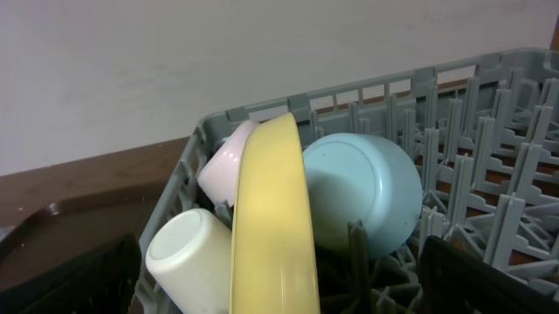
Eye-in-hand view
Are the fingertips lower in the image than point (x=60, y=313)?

no

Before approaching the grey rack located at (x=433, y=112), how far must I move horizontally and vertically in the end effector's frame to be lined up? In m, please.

0.223 to the right, 0.041 down

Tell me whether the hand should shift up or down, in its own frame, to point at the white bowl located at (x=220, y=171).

down

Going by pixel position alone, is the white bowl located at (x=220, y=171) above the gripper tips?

yes

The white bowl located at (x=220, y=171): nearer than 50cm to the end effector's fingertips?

yes

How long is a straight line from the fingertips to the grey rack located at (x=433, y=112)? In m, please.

0.395

